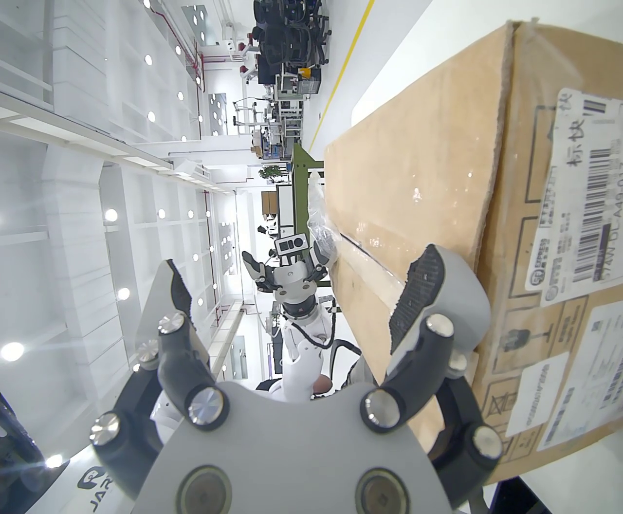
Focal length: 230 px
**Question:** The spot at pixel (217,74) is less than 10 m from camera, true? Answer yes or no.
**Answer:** Yes

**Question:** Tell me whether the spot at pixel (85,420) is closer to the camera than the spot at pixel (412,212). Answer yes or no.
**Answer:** No

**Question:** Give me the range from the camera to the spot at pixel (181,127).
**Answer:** Approx. 5.92 m

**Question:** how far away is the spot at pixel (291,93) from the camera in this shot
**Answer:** Approx. 4.19 m

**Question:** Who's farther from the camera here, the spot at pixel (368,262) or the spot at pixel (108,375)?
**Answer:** The spot at pixel (108,375)

